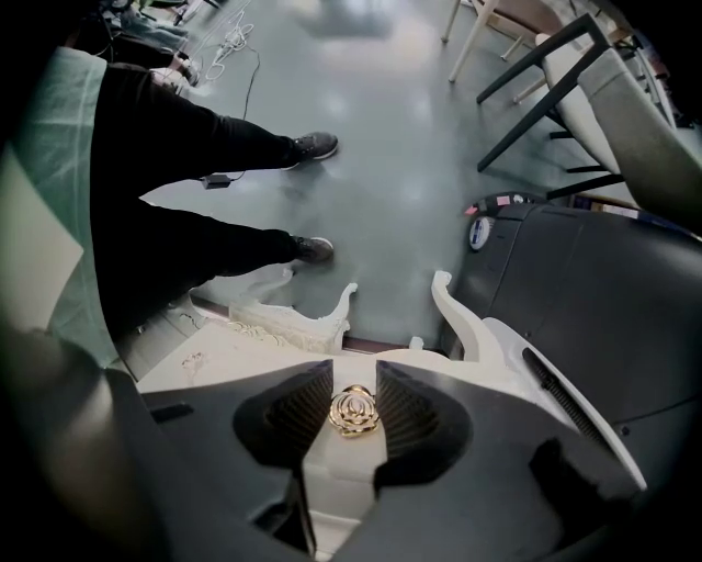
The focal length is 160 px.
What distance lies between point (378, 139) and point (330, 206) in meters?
0.352

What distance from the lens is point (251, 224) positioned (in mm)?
776

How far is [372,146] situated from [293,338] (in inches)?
30.30

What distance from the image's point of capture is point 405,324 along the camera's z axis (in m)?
0.849

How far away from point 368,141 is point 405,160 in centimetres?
17.5

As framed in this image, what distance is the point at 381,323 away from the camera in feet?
2.854

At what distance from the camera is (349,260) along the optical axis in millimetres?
770

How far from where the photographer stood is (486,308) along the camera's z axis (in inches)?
18.26

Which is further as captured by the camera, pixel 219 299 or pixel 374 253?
pixel 219 299

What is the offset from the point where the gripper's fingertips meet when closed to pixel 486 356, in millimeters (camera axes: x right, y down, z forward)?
(267, 96, 149)

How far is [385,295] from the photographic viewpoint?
0.805 m

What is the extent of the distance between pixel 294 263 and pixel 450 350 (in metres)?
0.878

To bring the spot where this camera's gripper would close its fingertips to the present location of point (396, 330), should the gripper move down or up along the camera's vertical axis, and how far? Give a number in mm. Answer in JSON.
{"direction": "down", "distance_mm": 228}

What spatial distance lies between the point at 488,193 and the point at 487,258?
32.4cm

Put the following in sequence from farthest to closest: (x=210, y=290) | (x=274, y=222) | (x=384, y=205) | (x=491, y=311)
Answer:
(x=210, y=290), (x=274, y=222), (x=384, y=205), (x=491, y=311)

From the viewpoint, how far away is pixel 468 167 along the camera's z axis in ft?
1.753

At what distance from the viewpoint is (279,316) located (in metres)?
0.485

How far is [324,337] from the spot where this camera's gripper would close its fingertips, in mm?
363

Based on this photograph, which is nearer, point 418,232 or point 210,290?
point 418,232

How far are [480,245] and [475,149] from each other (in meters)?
0.424

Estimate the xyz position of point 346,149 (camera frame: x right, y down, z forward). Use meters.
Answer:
(-0.032, -0.547, 0.591)

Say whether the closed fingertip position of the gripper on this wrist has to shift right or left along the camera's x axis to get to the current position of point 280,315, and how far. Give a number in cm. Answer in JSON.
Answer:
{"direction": "left", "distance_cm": 22.4}

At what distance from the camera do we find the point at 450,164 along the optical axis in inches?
21.48

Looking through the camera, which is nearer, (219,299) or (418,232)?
(418,232)

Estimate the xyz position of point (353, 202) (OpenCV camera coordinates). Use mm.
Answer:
(0, -331, 670)

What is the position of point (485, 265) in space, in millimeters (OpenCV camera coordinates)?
(475, -54, 504)

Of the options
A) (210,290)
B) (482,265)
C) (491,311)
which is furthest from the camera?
(210,290)
